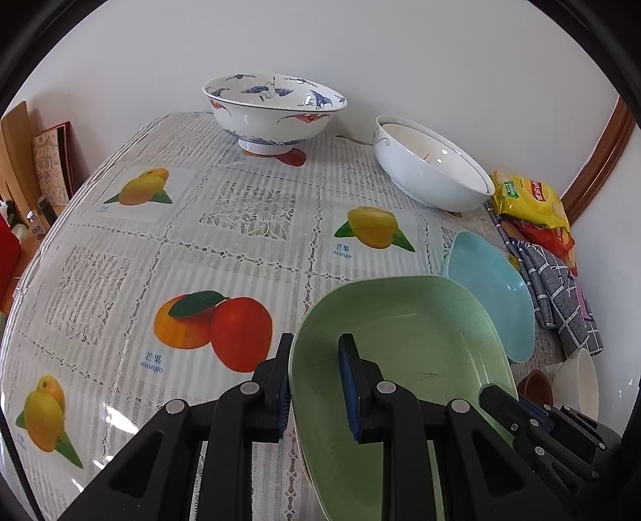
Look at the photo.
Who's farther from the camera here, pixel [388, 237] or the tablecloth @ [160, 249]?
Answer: pixel [388, 237]
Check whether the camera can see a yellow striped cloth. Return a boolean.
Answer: False
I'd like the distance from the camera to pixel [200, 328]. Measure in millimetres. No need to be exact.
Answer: 149
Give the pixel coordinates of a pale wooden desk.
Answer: Not in this picture
